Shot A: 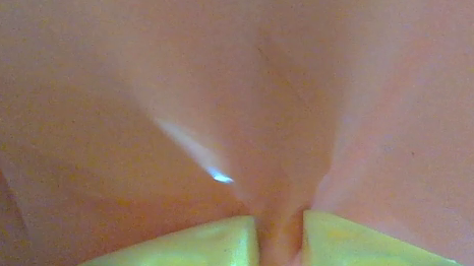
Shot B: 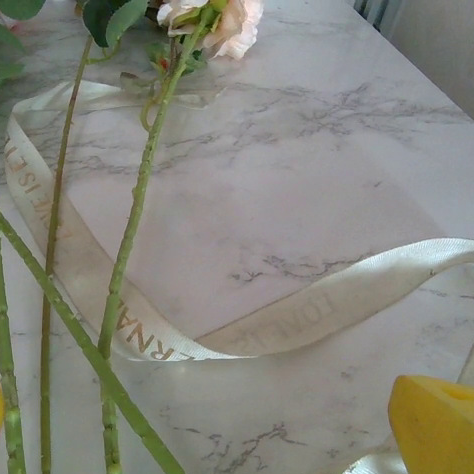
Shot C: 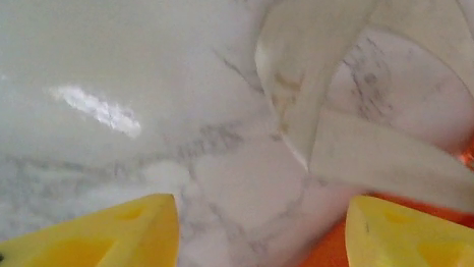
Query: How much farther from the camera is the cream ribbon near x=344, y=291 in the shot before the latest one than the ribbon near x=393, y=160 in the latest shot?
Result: 3.2 cm
